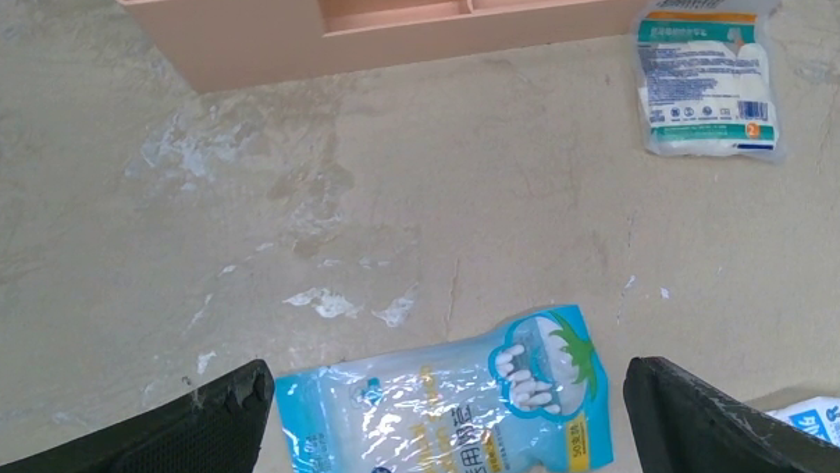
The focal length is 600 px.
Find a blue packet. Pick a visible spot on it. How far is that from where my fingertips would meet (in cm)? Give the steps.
Where the fingertips would meet: at (460, 372), depth ≈ 14.8 cm
Blue packet: at (419, 425), depth ≈ 31.4 cm
Forward = object depth − fingertip depth = 31.4 − 14.8 = 16.6 cm
Right of the fingertips ≈ -3.0 cm
Down from the fingertips ≈ 5.6 cm
Total distance = √(forward² + right² + down²) = √(16.6² + (-3.0)² + 5.6²) = 17.8 cm
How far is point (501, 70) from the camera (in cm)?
36.5
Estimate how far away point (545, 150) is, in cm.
36.0
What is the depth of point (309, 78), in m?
0.35
